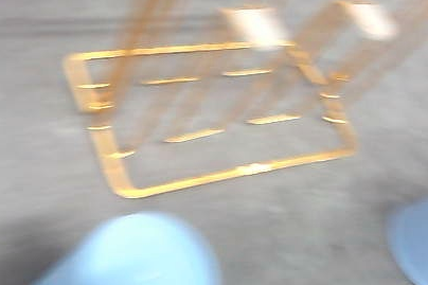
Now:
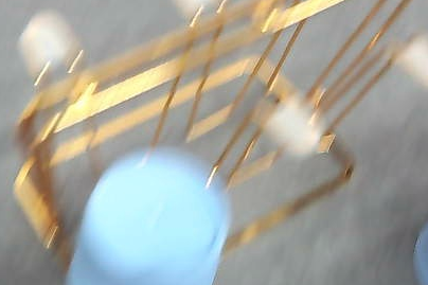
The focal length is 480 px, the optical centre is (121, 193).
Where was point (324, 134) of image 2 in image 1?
[334, 113]
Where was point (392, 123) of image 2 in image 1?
[389, 124]
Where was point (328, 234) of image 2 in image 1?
[325, 189]
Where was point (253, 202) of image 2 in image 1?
[267, 145]
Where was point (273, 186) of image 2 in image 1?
[286, 139]
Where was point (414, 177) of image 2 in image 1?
[401, 169]
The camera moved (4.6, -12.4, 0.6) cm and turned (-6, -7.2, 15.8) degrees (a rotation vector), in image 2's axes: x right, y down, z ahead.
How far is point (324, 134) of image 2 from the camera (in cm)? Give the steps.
Match in image 1: (334, 113)
Lens distortion: small
Corrected for the turn = (334, 113) rotated by (6, 7.2, -15.8) degrees = (377, -16)
Parallax in y = -16 - 134 = -150 px
Pixels from centre = -16 - 193 = -209 px
Depth = (focal length × move down - pixels from centre × move ahead) / parallax = (480 × (-12.4) - (-209) × 0.6) / (-150) = (-5952 - (-125.4)) / (-150) = -5826.6 / (-150) = 38.8 cm
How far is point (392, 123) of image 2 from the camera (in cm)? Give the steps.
Match in image 1: (389, 124)
Lens distortion: small
Corrected for the turn = (389, 124) rotated by (6, 7.2, -15.8) degrees = (443, -24)
Parallax in y = -24 - 123 = -147 px
Pixels from centre = -24 - 193 = -217 px
Depth = (focal length × move down - pixels from centre × move ahead) / parallax = (480 × (-12.4) - (-217) × 0.6) / (-147) = (-5952 - (-130.2)) / (-147) = -5821.8 / (-147) = 39.6 cm
